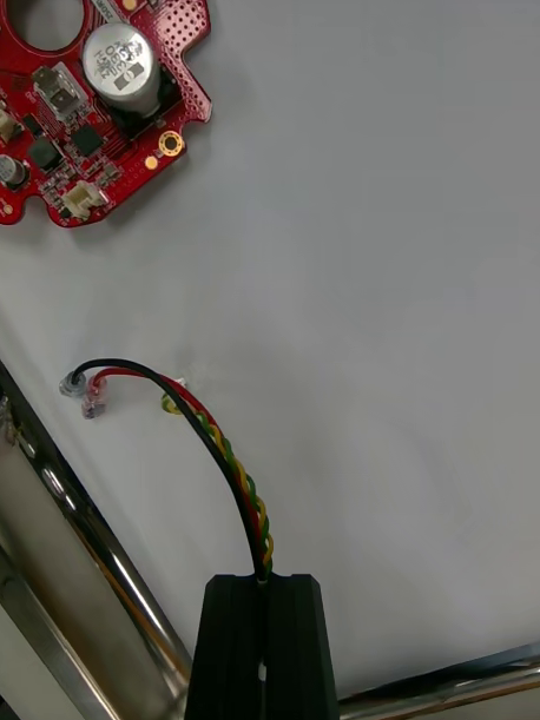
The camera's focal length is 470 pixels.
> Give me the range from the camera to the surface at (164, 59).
The depth is 11.4 cm.
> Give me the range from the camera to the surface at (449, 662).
The depth is 16.7 cm.
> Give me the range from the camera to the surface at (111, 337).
The depth is 14.2 cm.
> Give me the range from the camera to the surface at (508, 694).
The depth is 15.8 cm.
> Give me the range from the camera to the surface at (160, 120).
The depth is 11.7 cm.
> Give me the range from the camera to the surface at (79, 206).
The depth is 11.6 cm.
